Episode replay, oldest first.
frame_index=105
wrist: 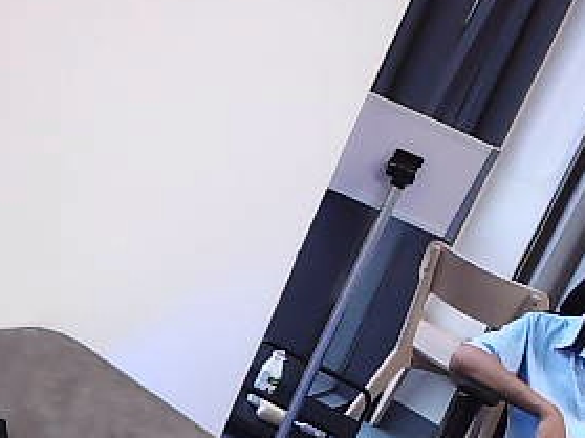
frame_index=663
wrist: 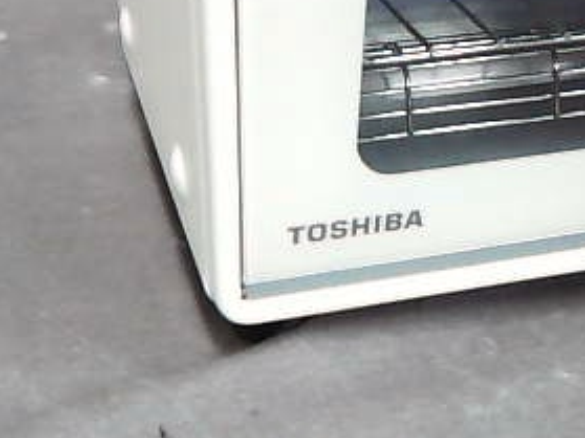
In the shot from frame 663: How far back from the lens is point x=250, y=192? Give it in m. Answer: 0.26m
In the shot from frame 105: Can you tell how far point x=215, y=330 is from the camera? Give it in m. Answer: 1.70m
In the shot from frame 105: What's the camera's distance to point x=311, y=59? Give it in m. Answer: 1.53m
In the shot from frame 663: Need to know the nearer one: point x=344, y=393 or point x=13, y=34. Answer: Point x=344, y=393
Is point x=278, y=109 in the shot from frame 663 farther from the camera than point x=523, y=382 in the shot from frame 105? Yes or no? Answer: No
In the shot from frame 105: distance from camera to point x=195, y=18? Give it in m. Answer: 1.23m
